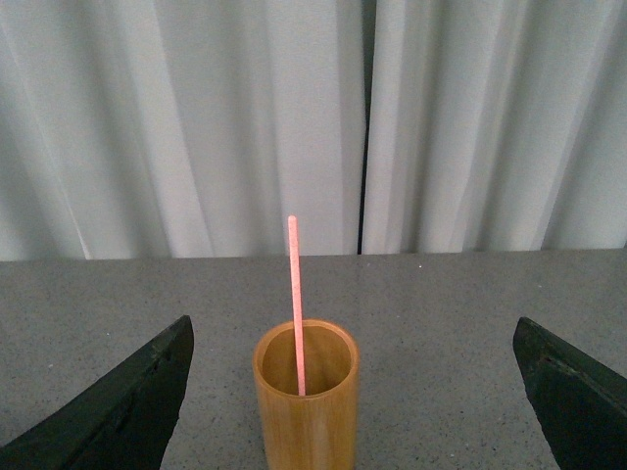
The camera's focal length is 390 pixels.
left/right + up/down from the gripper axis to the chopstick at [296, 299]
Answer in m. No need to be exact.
0.02 to the left / 0.13 down
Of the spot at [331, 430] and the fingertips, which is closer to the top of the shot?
the fingertips
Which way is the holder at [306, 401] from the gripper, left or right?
left
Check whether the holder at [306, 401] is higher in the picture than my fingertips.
no
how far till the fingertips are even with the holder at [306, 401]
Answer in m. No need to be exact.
0.10
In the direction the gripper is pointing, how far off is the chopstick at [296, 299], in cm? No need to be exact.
17
